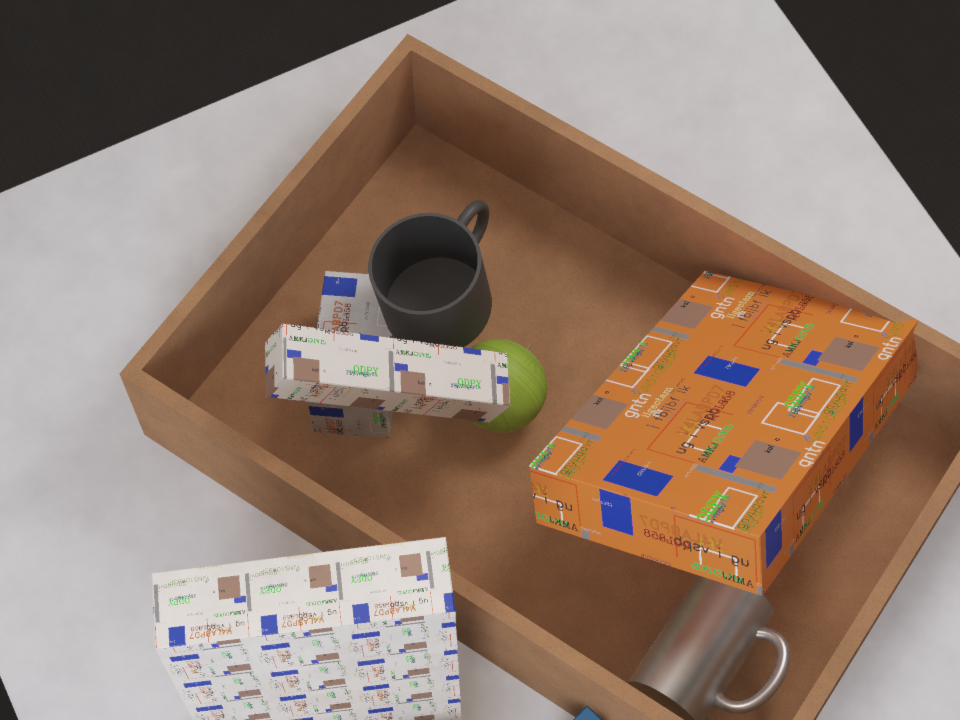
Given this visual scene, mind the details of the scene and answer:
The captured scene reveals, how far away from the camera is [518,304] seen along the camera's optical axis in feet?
5.483

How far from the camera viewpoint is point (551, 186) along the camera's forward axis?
1694mm

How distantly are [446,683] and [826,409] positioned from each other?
357 millimetres

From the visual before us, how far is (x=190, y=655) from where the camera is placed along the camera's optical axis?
1.255 metres

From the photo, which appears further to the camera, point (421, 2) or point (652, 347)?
point (421, 2)

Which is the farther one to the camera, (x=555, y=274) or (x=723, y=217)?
(x=555, y=274)

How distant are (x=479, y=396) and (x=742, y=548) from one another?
0.849ft

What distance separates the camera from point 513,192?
5.651ft

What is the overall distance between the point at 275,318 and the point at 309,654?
0.453 metres

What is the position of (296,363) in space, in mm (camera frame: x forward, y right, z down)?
(1437, -139, 3)

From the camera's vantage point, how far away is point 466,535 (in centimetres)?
157.5

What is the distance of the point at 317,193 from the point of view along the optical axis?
5.376ft

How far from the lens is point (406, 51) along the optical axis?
165.0 centimetres

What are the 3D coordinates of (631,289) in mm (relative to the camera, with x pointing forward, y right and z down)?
(1677, 134, -63)

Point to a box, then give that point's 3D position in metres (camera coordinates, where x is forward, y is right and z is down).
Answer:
(385,373), at (1.467, -0.073, 0.010)

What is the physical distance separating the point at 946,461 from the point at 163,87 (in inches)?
58.96

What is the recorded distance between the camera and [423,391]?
147.5 cm

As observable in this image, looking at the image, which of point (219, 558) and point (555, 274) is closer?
point (219, 558)
